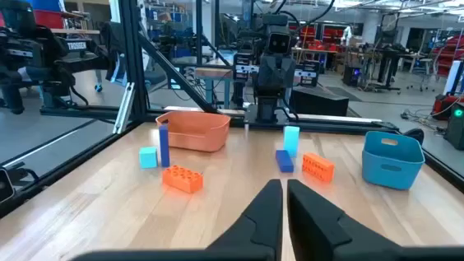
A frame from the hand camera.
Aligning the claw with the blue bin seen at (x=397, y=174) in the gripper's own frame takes 224 millimetres right and 151 millimetres down.
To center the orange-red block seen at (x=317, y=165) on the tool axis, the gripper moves 90 millimetres right and 152 millimetres down.
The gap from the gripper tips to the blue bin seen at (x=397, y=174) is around 417 millimetres.
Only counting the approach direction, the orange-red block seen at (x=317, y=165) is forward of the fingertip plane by 351 millimetres.
